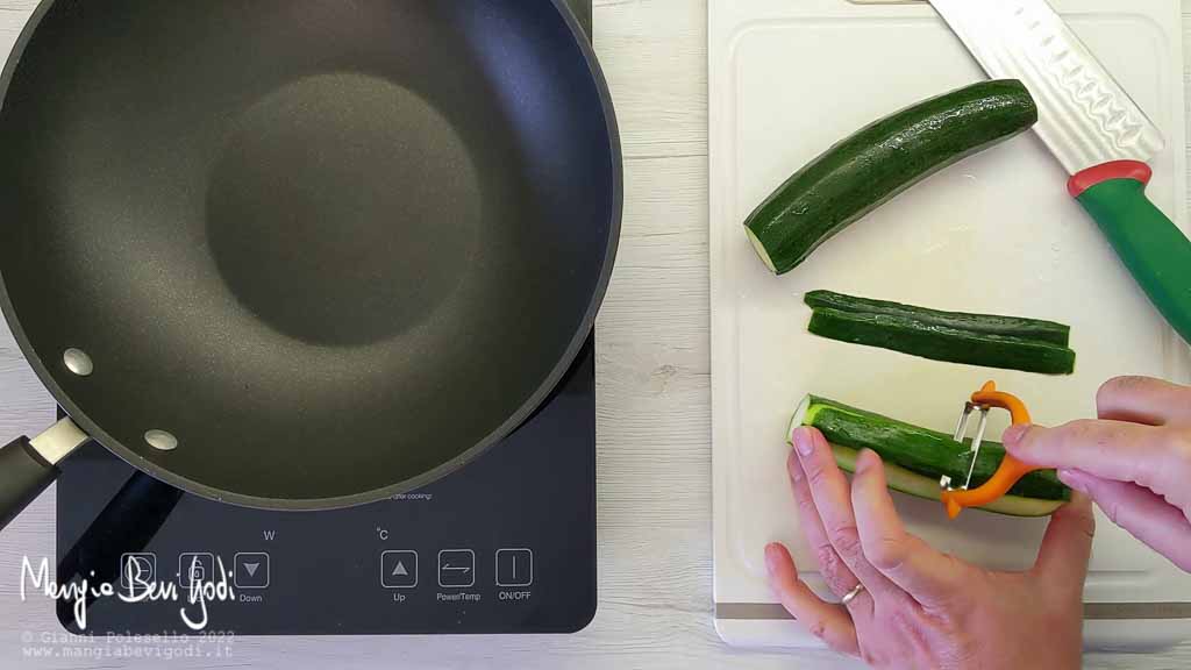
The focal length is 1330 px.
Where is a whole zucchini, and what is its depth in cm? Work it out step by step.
Location: (883, 165)
Edge pixels: (751, 240), (1024, 87)
Span in the image = √((1024 - 751)² + (240 - 87)²) = 313 px
Physical span ≈ 15.8 cm
Distance from the camera = focal length · physical span / span in the image = 1330 · 15.8 / 313 = 67.1 cm
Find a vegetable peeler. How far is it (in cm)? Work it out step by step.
Location: (1006, 464)
Edge pixels: (954, 518), (1001, 391)
Span in the image = √((1001 - 954)² + (518 - 391)²) = 135 px
Physical span ≈ 6.6 cm
Distance from the camera = focal length · physical span / span in the image = 1330 · 6.6 / 135 = 65.0 cm
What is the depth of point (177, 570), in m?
0.68
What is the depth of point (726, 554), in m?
0.69
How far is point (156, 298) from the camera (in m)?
0.69
